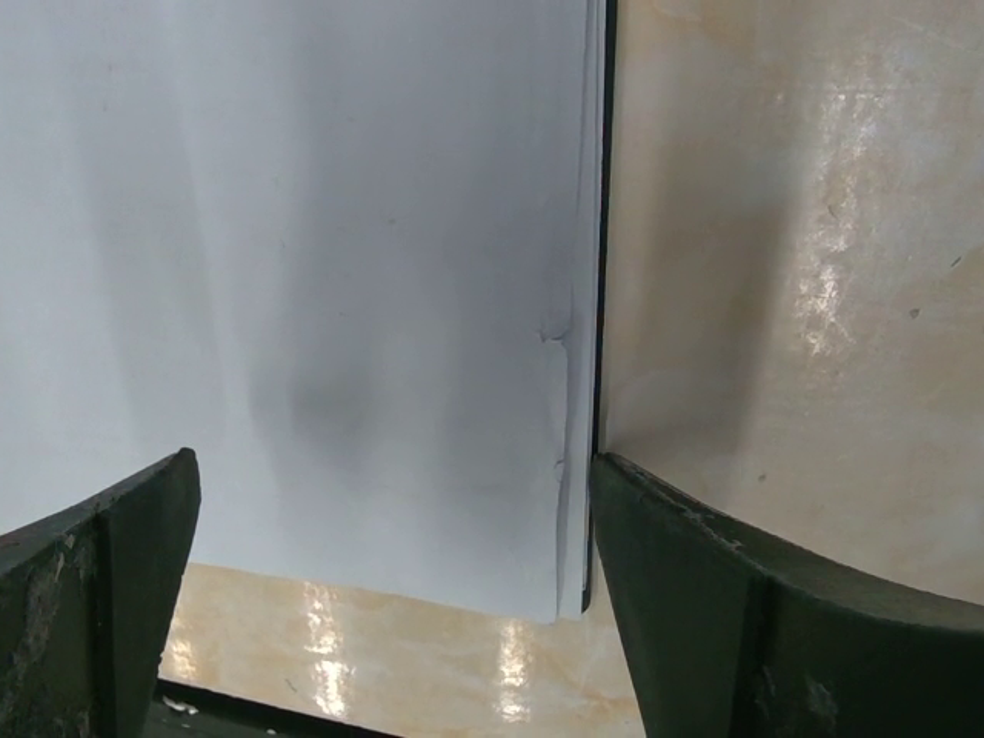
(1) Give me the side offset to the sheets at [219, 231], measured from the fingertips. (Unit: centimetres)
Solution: 4.1 left
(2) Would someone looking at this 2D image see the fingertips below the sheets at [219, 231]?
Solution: yes
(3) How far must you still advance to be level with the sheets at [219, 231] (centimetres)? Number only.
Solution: 4.6
